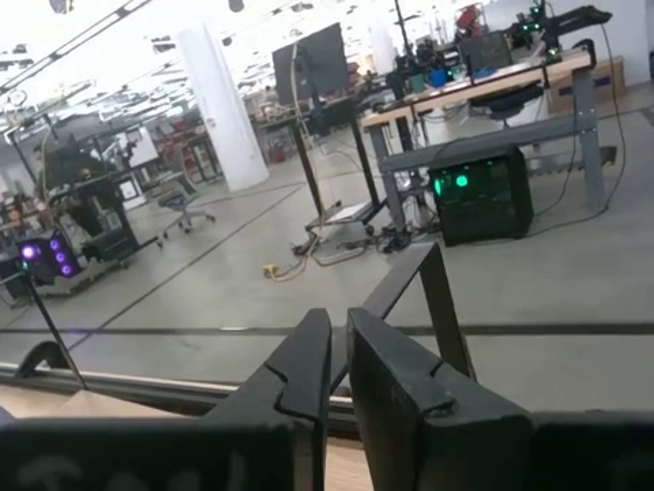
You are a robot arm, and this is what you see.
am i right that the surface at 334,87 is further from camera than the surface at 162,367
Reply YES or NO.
YES

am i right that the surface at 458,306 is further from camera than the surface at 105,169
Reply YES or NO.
NO

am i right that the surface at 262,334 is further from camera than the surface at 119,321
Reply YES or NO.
NO

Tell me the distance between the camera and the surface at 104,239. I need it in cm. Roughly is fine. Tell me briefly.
I'd estimate 428 centimeters.

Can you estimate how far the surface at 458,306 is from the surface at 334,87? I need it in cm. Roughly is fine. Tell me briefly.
167 centimeters

